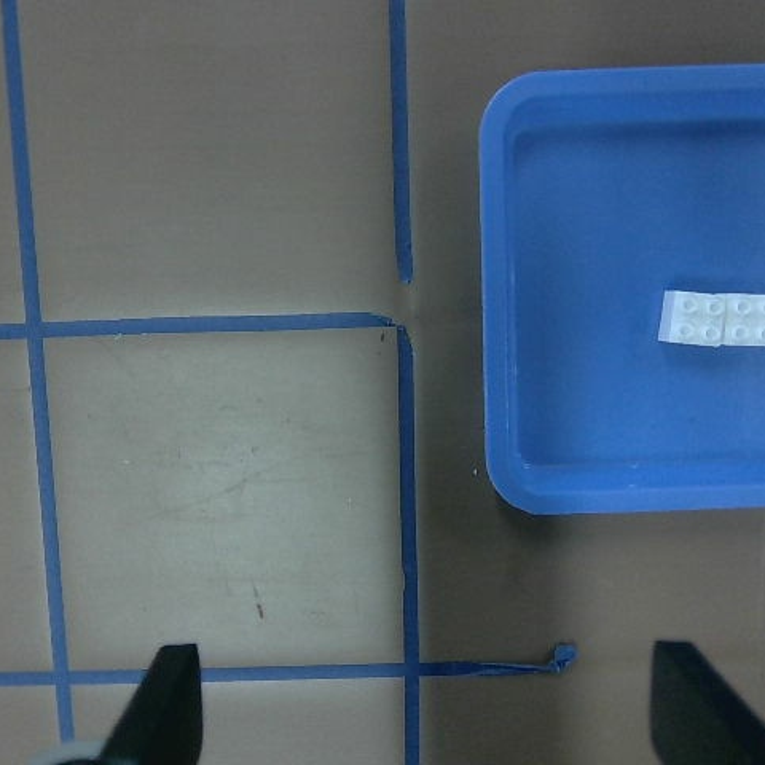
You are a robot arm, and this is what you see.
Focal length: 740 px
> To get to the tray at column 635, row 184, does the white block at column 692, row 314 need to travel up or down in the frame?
up
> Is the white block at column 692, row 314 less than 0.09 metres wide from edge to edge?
yes
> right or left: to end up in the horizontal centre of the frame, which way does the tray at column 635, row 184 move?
left
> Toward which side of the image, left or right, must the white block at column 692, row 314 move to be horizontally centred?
left
